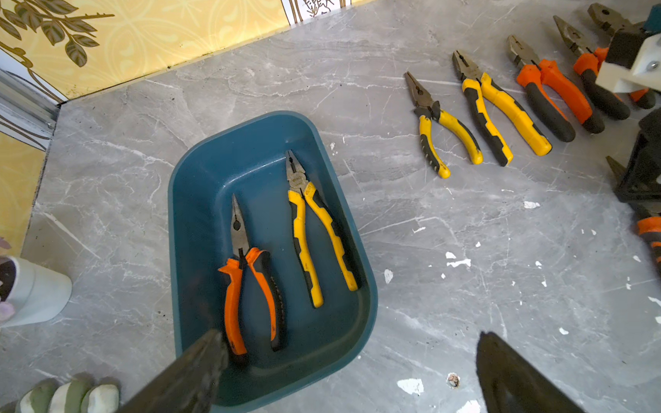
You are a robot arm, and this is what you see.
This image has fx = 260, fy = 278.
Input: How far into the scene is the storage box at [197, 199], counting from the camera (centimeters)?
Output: 30.3cm from the camera.
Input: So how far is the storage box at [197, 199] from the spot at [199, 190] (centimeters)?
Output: About 1.1cm, straight-line.
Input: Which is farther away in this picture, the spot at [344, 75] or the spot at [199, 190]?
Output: The spot at [344, 75] is the farther one.
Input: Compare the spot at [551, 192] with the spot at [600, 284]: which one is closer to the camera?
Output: The spot at [600, 284] sits closer.
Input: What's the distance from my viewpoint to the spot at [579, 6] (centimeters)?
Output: Depth: 34.6cm.
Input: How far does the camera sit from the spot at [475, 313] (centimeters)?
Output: 23.7cm from the camera.
